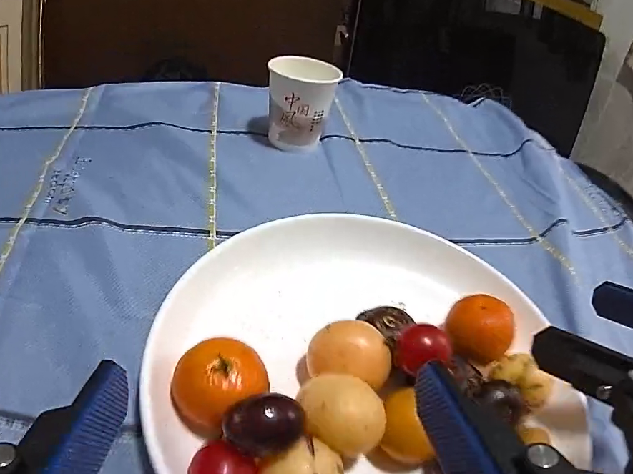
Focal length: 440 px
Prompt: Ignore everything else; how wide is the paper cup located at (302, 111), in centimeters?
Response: Looks like 6.2 cm.

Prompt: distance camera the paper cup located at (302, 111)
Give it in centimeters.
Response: About 40.4 cm.

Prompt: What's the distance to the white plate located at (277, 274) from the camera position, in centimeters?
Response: 28.0 cm.

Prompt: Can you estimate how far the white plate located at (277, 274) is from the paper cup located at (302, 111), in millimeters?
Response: About 196 mm.

